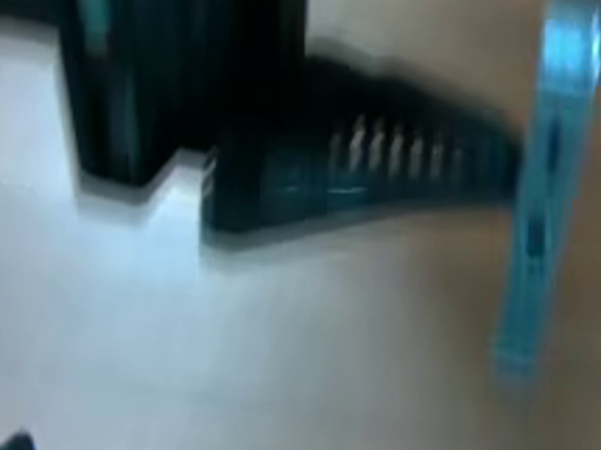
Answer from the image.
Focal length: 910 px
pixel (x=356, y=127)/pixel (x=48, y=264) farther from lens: Pixel (x=48, y=264)
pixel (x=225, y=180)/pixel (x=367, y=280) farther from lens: Pixel (x=367, y=280)
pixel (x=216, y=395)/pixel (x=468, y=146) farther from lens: Pixel (x=216, y=395)
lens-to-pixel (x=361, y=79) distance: 8.9 inches
